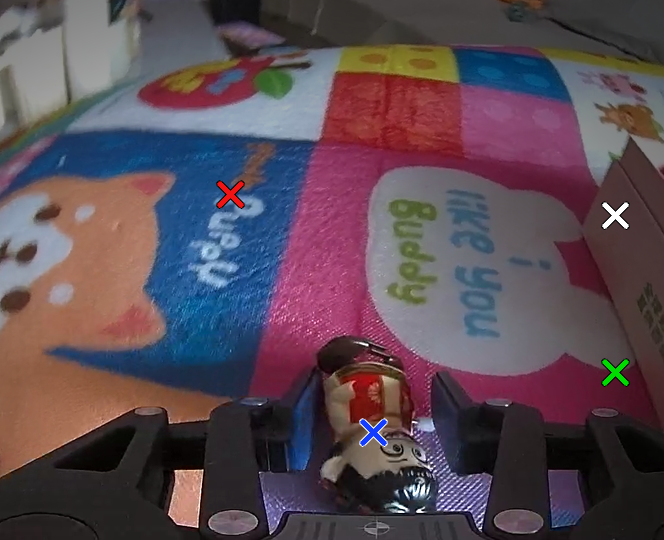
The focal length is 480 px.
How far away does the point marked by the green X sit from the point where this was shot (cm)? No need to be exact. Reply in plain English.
The depth is 18 cm.

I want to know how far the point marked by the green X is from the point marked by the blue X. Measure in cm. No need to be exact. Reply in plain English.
roughly 12 cm

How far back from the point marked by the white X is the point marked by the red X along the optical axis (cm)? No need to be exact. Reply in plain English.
Depth difference is 4 cm.

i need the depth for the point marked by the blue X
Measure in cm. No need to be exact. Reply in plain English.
The point marked by the blue X sits about 12 cm away.

